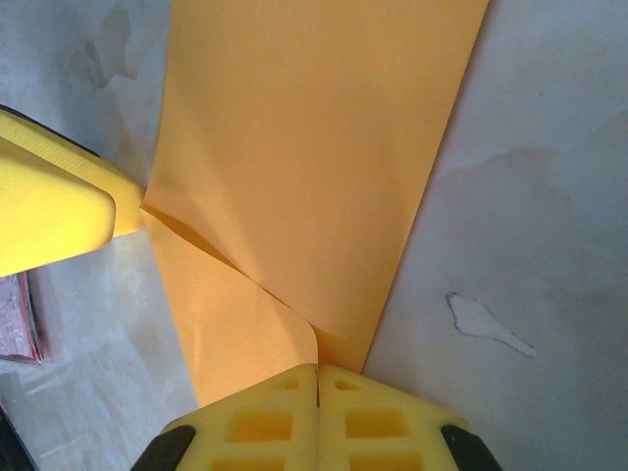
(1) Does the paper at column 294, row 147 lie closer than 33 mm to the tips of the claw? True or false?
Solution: False.
